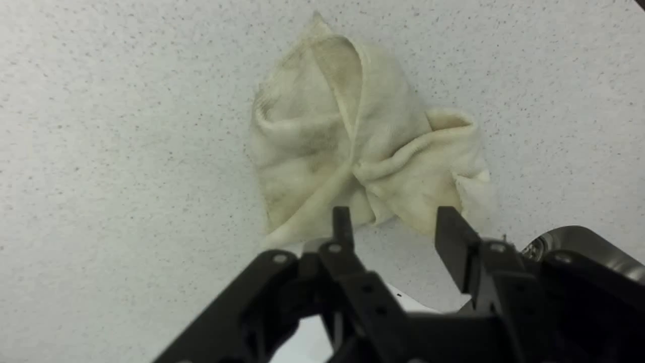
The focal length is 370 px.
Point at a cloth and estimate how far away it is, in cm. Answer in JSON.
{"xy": [373, 146], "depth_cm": 25.9}
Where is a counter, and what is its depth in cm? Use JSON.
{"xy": [126, 177], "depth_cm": 29.7}
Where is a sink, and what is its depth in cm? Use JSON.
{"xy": [584, 242], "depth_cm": 37.4}
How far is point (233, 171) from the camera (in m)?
0.303
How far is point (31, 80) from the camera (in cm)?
25.7
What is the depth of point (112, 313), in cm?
36.3
